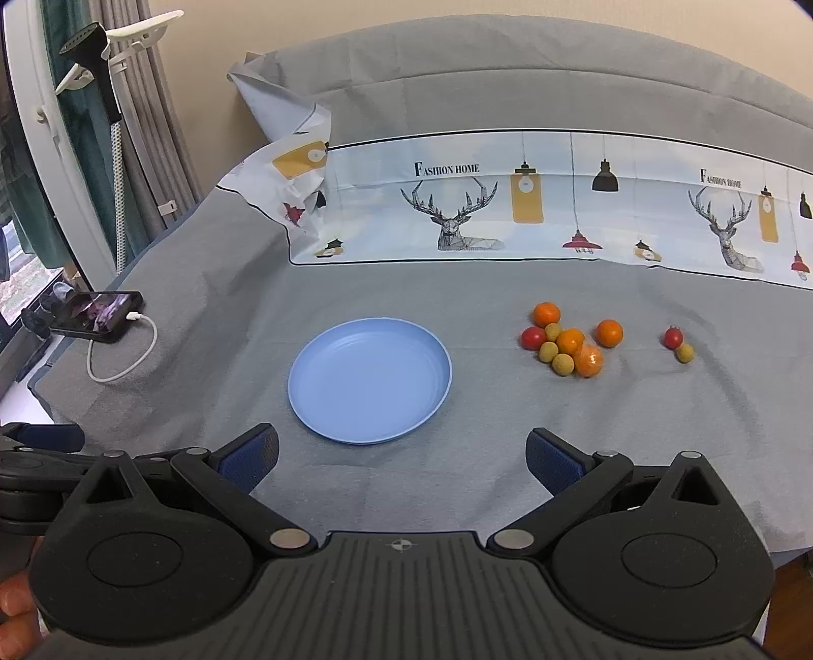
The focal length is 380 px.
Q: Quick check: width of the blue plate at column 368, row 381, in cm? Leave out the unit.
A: 19.9
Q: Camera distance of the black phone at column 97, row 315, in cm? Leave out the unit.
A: 35.3
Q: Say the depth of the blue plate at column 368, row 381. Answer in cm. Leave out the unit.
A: 46.9
